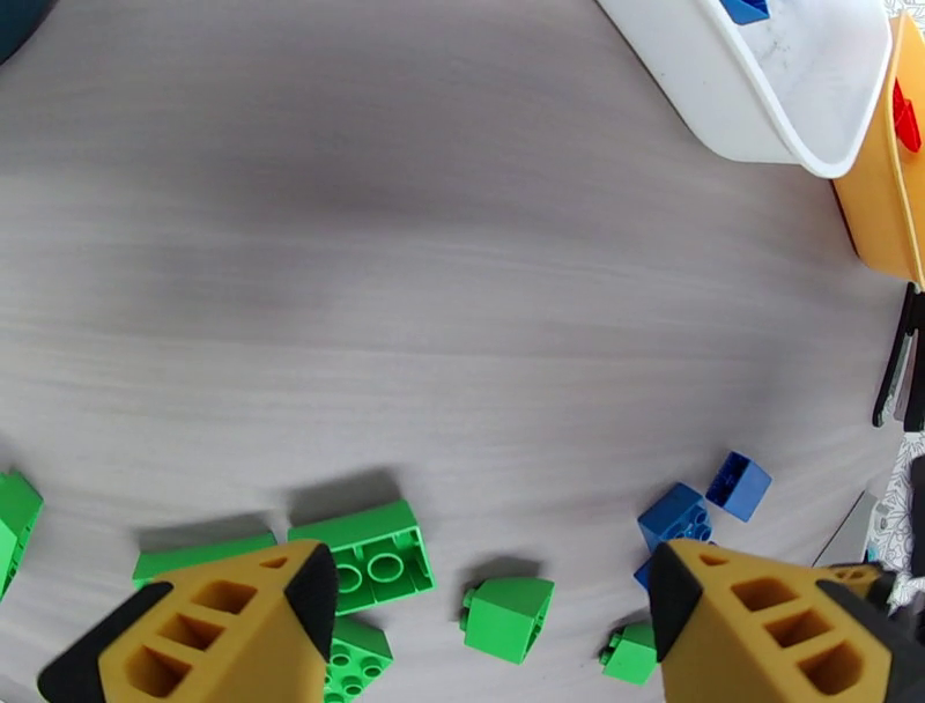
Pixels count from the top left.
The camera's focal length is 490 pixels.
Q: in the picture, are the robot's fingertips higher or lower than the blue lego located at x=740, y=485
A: Lower.
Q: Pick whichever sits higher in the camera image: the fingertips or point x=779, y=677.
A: The fingertips.
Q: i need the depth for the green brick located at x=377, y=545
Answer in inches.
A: Approx. 6.3 in.
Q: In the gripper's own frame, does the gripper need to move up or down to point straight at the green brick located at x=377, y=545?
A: Down.
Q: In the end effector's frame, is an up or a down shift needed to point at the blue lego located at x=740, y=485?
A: Down.
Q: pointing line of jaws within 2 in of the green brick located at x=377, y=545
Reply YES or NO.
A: NO.
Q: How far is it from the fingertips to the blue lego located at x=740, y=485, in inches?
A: Approx. 8.1 in.
